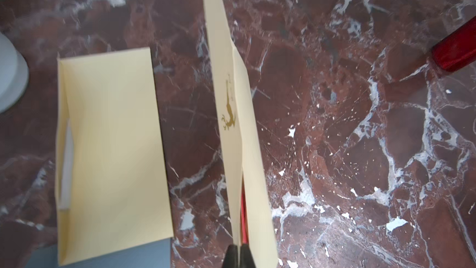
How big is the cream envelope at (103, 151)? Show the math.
True size ≈ 22.0 cm
Edge pixels: (91, 55), (116, 251)
Size in the image = sqrt((116 - 91)^2 + (251 - 55)^2) = 198 px
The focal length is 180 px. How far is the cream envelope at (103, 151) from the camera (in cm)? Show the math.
Distance = focal length * true size / size in the image = 180 * 22.0 / 198 = 20.0 cm
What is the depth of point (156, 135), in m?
0.217
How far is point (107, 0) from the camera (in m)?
0.252
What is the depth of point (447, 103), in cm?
26.2
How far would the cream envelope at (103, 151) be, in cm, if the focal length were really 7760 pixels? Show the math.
Distance = focal length * true size / size in the image = 7760 * 22.0 / 198 = 862.2 cm
